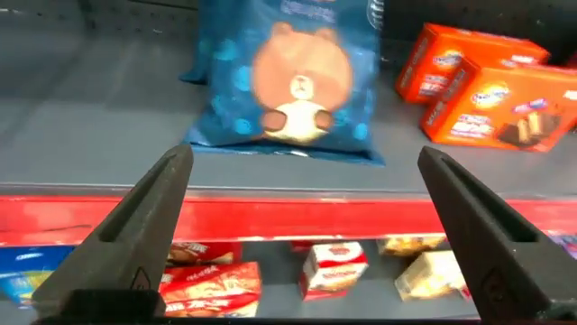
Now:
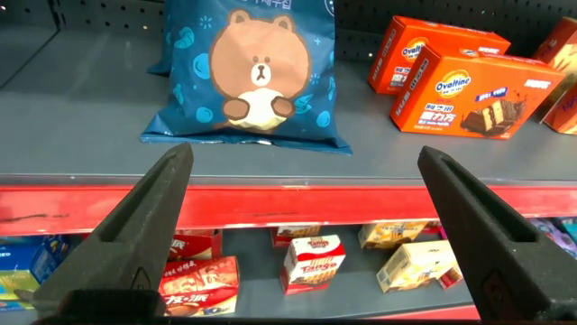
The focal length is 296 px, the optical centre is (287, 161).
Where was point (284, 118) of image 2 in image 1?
[321, 130]
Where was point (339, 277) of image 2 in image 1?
[358, 284]
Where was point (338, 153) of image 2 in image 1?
[372, 164]
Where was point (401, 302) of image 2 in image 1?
[421, 312]
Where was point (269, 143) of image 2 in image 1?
[304, 154]
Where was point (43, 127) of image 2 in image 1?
[83, 136]
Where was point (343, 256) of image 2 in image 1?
[363, 264]
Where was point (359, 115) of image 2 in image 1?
[389, 124]
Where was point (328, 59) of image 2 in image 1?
[369, 72]
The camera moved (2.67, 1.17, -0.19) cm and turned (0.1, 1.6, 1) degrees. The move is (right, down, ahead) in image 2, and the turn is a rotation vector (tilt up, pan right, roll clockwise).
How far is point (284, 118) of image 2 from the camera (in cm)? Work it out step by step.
Match in image 1: (321, 130)
Lens distortion: small
Corrected for the turn = (321, 130) rotated by (-0.1, -1.6, -1) degrees = (312, 130)
Parallax in x = 312 − 284 = 28 px
Pixels from centre = 312 − 287 = 25 px
Depth = (focal length × move right − pixels from centre × move ahead) / parallax = (296 × 2.67 − 25 × (-0.19)) / 28 = (790.32 − (-4.75)) / 28 = 795.07 / 28 = 28.4 cm
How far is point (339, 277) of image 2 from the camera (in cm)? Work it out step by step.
Match in image 1: (358, 284)
Lens distortion: small
Corrected for the turn = (358, 284) rotated by (-0.1, -1.6, -1) degrees = (351, 283)
Parallax in x = 351 − 339 = 12 px
Pixels from centre = 351 − 287 = 64 px
Depth = (focal length × move right − pixels from centre × move ahead) / parallax = (296 × 2.67 − 64 × (-0.19)) / 12 = (790.32 − (-12.16)) / 12 = 802.48 / 12 = 66.9 cm
